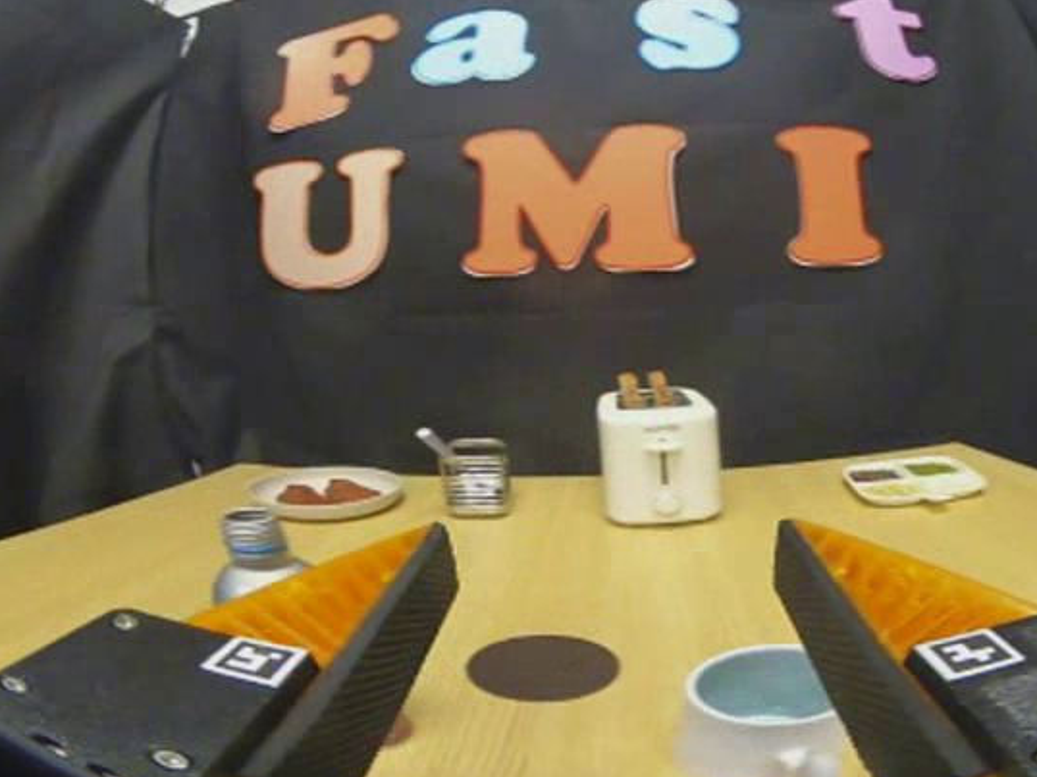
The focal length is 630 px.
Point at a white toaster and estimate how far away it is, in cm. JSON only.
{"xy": [662, 465], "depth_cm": 64.7}
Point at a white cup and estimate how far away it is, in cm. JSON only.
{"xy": [764, 735], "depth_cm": 20.2}
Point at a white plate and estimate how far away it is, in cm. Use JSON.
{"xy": [371, 475], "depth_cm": 84.6}
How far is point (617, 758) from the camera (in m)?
0.249
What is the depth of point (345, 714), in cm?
7.3
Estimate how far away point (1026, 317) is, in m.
0.873
